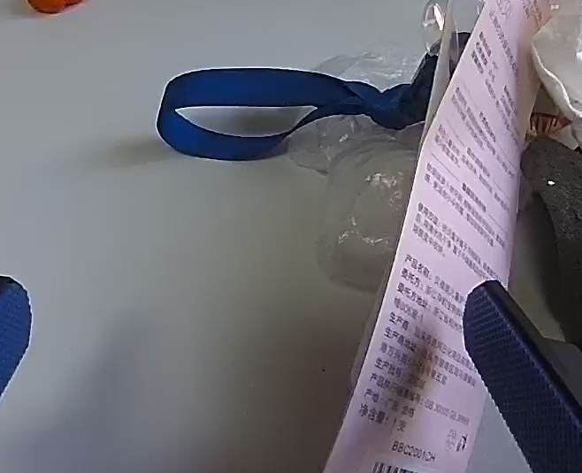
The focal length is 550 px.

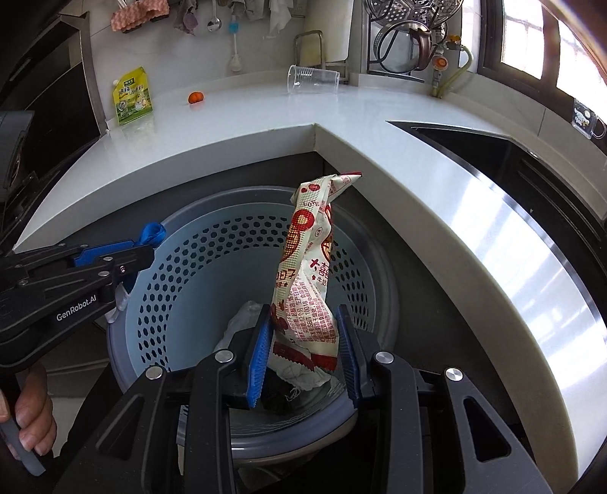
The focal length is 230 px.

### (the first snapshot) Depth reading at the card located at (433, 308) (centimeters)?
12.8

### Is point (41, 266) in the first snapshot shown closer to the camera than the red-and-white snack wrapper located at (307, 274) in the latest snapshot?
no

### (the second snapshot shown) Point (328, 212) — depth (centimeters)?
12.0

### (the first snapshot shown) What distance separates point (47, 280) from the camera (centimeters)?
17.4

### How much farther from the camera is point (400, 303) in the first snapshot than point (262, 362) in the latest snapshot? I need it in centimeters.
3.7

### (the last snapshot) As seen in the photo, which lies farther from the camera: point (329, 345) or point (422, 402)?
point (329, 345)

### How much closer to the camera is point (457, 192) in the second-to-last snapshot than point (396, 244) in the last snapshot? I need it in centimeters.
4.7

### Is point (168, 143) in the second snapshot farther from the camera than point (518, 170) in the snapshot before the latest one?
yes

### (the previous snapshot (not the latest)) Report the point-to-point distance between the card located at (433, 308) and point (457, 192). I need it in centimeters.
3.2

